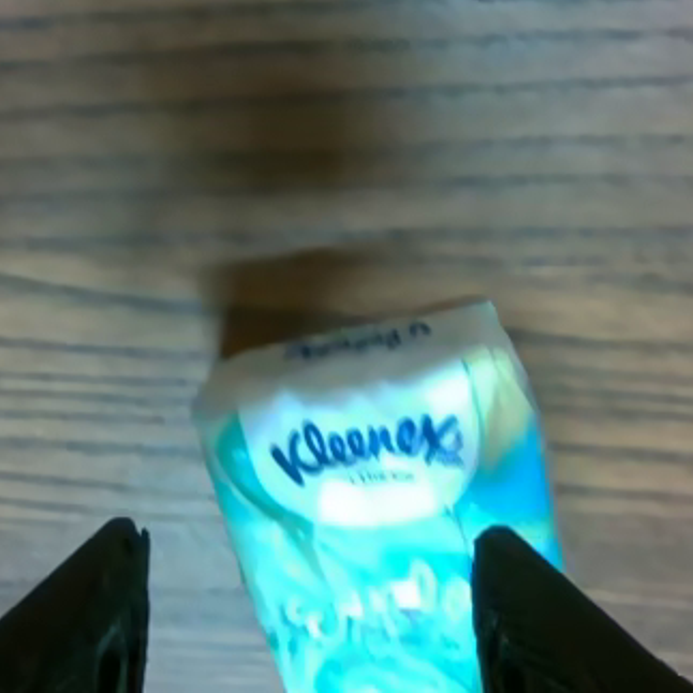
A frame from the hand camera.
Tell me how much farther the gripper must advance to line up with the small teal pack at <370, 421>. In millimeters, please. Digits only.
18
